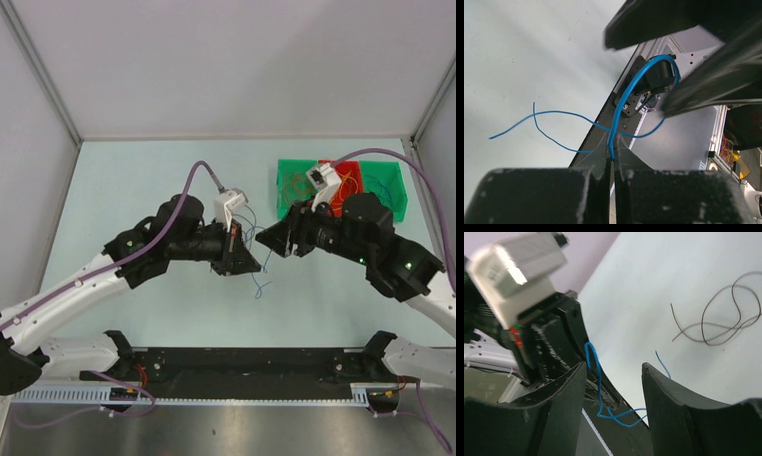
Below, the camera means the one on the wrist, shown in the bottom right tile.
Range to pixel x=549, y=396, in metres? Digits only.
0.079
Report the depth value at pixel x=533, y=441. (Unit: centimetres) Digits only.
6.2
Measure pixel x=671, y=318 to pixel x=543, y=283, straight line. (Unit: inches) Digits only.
15.8
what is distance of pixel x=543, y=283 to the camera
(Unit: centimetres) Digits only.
15.4
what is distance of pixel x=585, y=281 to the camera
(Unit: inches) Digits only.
31.4
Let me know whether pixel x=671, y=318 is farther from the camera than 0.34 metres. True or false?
true
